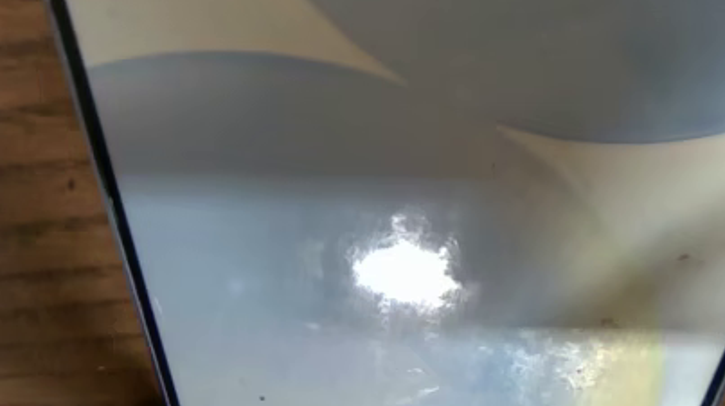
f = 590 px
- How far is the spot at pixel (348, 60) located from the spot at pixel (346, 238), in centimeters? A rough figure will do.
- Around 2 centimeters
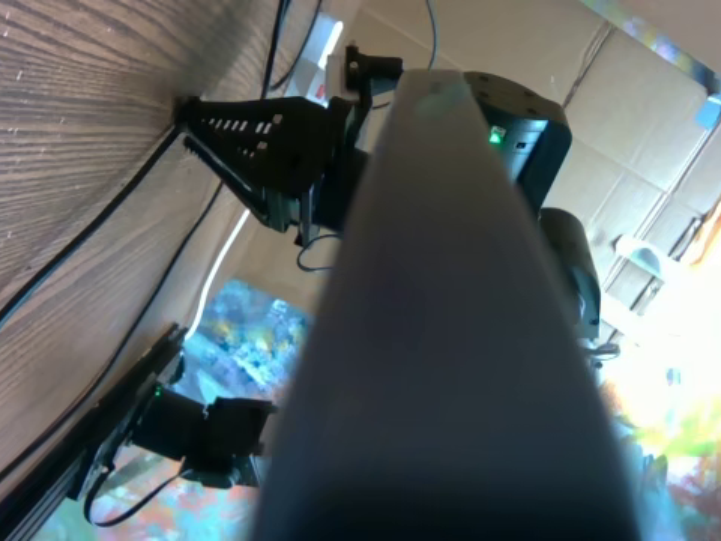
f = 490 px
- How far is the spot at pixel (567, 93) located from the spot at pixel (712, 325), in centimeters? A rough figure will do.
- Around 67 centimeters
